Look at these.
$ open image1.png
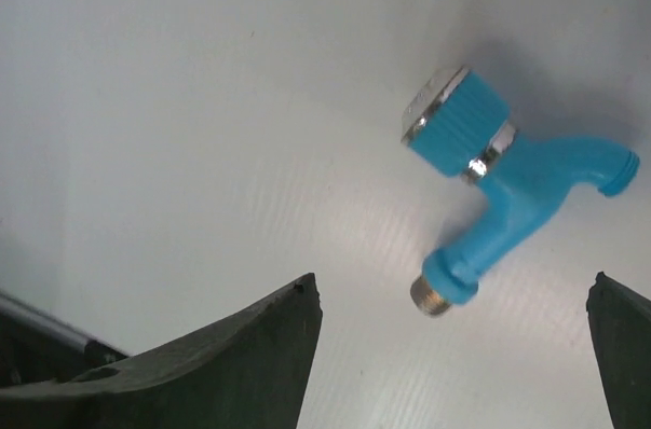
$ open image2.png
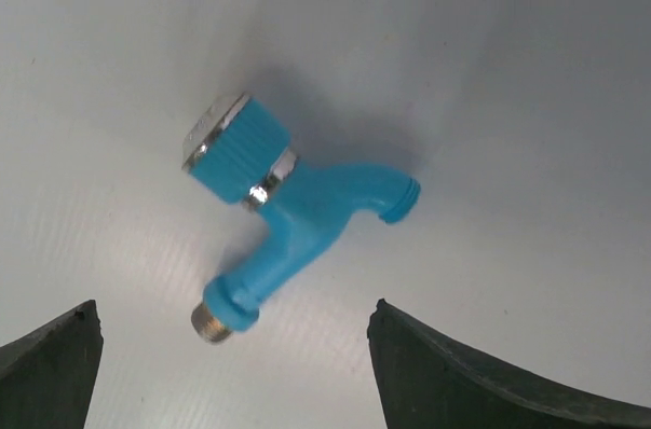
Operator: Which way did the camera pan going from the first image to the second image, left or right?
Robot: right
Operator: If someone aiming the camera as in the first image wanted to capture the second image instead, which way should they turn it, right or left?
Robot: right
